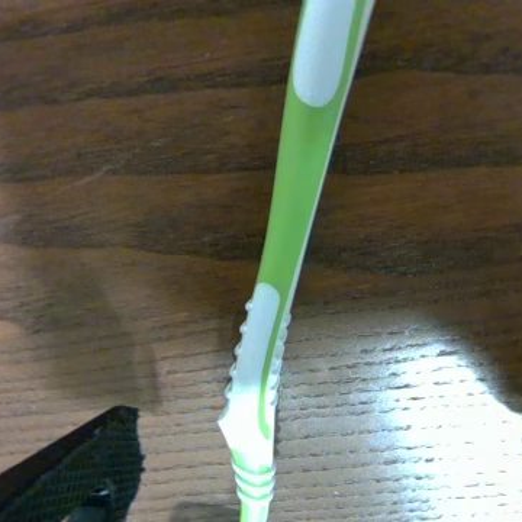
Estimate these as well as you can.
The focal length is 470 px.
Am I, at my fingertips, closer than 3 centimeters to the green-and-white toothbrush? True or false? True
